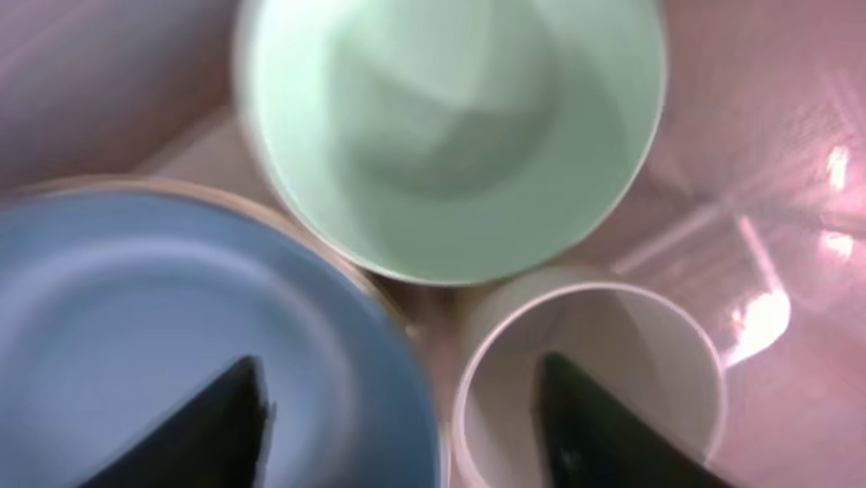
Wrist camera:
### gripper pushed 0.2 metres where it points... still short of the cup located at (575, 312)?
No

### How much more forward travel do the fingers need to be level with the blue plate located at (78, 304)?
About 0.088 metres

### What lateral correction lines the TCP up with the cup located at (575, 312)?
0.075 metres to the right

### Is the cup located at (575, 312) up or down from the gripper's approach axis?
Down

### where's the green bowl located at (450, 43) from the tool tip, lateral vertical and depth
0.017 metres to the right, 0.034 metres up and 0.133 metres forward

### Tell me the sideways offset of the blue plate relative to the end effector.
0.122 metres to the left

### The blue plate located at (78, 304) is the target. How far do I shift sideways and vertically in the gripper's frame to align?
0.122 metres to the left and 0.052 metres down

